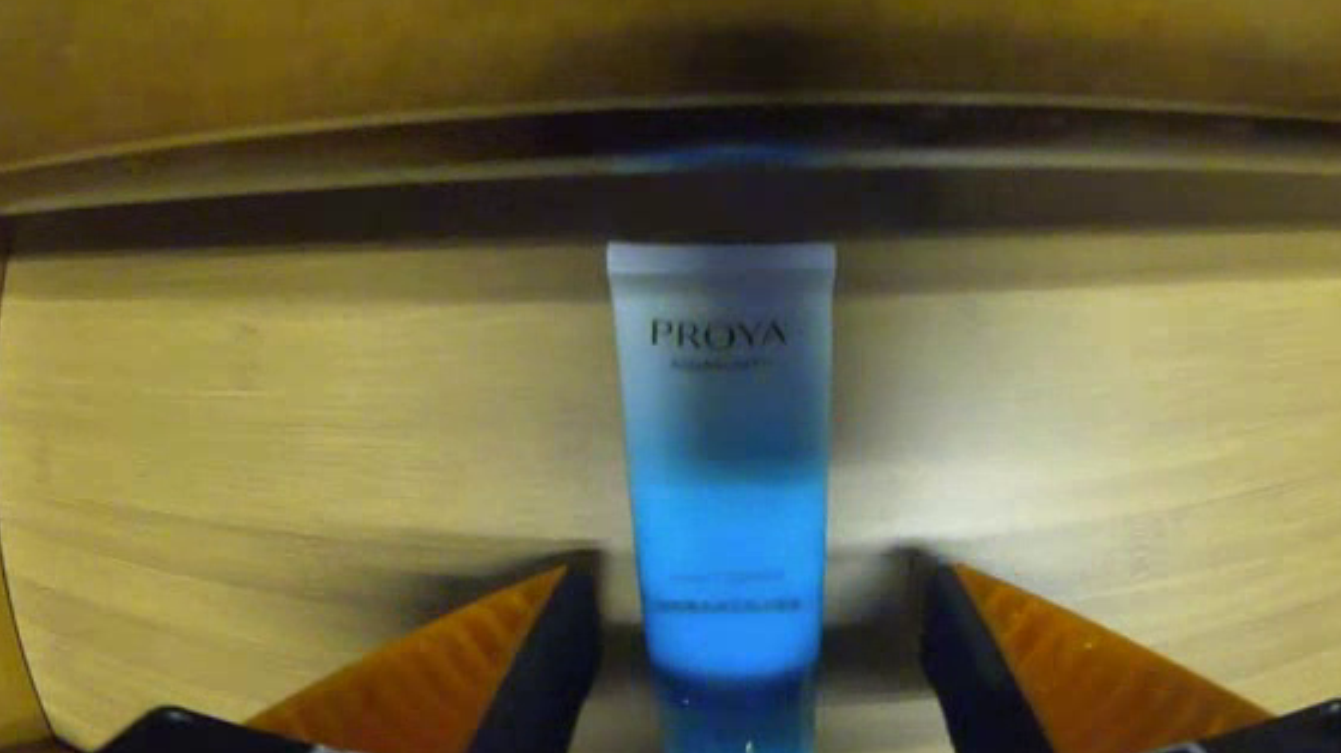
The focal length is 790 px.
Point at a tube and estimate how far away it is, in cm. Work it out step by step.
Position in the image: (723, 466)
Endpoints: (634, 516), (828, 516)
Size in pixels = 828 − 634 = 194 px
Physical size ≈ 3.5 cm
Depth = focal length × physical size ÷ size in pixels = 790 × 3.5 ÷ 194 = 14.3 cm
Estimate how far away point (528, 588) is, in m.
0.137
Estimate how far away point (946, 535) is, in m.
0.162
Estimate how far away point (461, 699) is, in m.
0.094
